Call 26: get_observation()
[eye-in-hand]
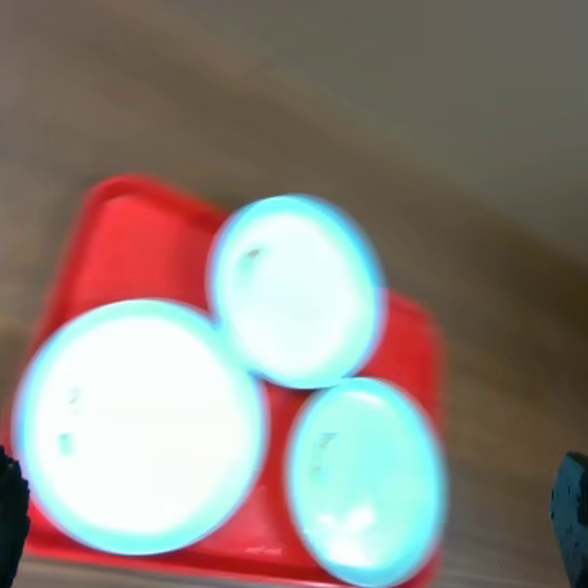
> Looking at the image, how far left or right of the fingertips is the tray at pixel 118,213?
143 millimetres to the left
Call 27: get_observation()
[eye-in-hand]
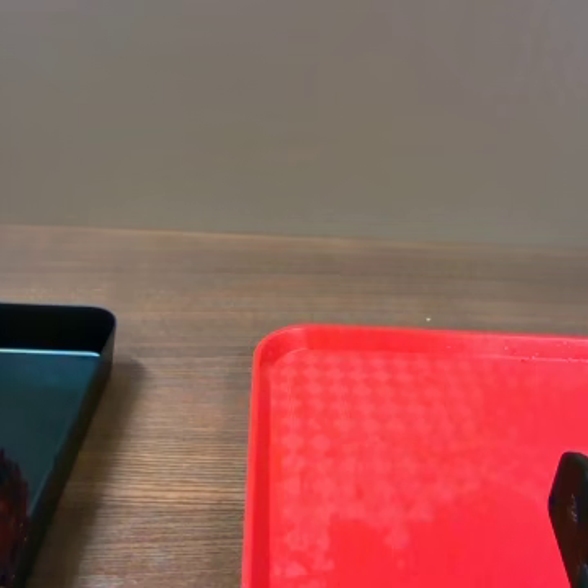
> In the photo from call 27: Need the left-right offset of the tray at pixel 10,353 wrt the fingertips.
204 millimetres to the left
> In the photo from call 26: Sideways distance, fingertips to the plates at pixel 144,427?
109 millimetres to the left
